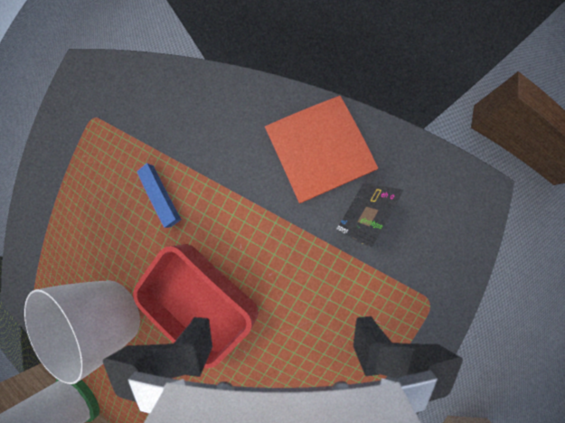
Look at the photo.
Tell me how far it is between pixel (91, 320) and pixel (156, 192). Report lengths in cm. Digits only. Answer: 14.4
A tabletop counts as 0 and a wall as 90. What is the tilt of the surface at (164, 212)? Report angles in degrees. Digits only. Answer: 1
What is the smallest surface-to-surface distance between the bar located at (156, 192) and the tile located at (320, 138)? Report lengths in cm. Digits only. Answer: 11.8
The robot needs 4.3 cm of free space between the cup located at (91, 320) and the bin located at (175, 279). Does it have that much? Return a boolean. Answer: False
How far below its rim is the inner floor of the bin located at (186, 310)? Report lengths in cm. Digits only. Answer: 3.0
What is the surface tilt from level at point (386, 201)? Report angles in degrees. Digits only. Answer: 66
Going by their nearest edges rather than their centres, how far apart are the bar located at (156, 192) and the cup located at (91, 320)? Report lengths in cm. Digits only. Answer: 9.6
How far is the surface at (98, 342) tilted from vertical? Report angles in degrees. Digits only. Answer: 2
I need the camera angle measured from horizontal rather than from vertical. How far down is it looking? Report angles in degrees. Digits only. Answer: 84
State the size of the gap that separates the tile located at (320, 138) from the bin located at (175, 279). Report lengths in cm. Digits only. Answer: 10.3
